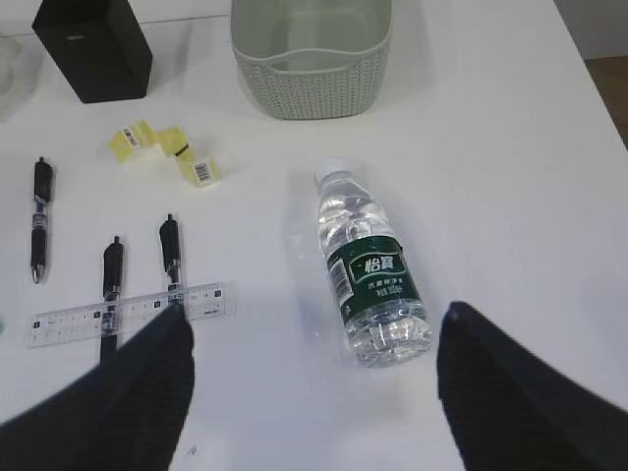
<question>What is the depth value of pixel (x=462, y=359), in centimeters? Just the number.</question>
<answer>10.3</answer>
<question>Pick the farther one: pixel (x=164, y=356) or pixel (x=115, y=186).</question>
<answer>pixel (x=115, y=186)</answer>
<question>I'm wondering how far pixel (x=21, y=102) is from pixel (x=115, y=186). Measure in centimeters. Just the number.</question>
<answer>19.1</answer>
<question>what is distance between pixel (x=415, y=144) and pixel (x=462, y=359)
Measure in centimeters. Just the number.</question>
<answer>39.3</answer>
